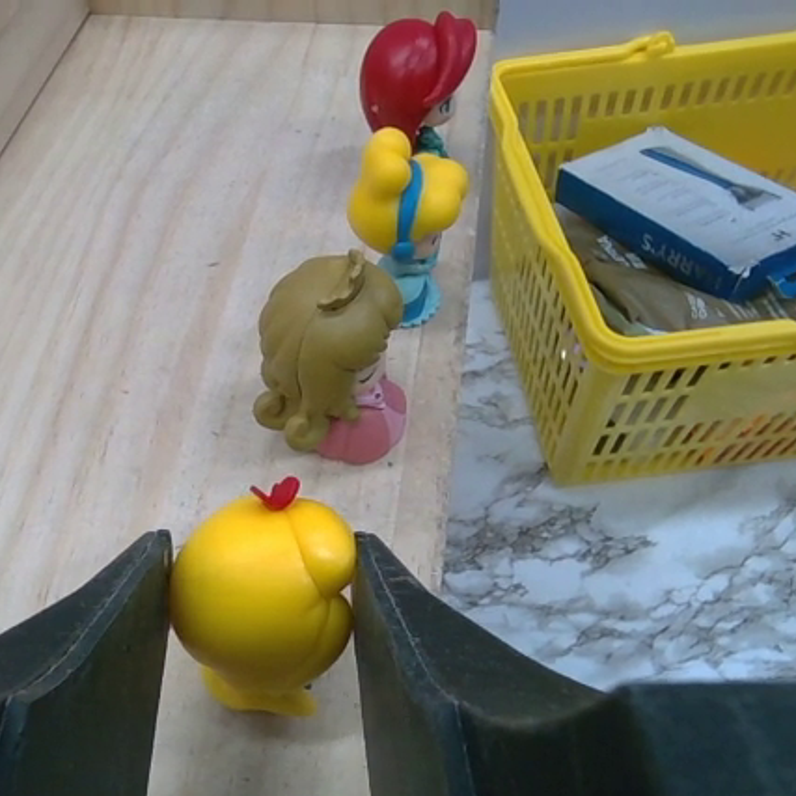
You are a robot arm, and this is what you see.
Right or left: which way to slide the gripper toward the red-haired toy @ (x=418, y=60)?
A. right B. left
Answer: A
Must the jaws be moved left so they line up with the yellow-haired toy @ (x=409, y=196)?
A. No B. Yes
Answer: A
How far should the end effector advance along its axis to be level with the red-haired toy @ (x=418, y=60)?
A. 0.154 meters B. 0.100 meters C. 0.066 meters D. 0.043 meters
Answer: A
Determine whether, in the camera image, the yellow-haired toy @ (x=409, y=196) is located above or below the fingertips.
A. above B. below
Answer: A
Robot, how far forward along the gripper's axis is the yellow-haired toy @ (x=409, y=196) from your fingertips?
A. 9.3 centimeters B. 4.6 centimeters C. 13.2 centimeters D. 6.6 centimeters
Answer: A
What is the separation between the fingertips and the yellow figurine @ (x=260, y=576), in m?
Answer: 0.018 meters
